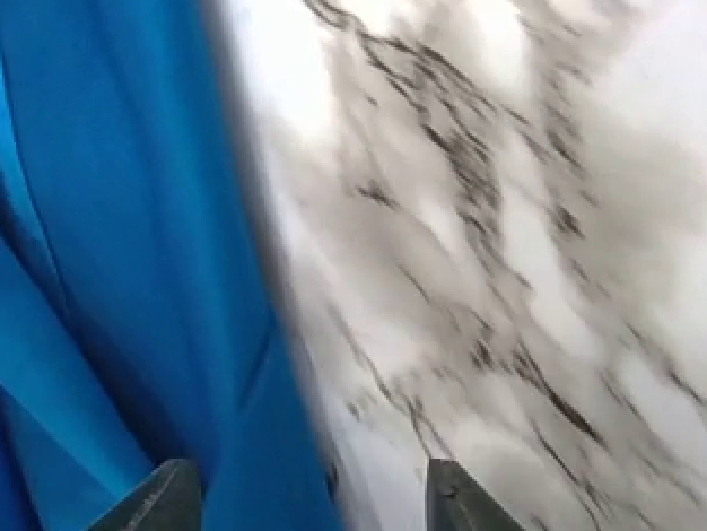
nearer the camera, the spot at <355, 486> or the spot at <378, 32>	the spot at <378, 32>
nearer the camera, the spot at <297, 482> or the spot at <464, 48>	the spot at <464, 48>
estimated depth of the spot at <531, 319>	6 inches
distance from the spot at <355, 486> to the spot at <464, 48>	4 inches
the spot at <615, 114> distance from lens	5 inches
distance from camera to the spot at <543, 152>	6 inches
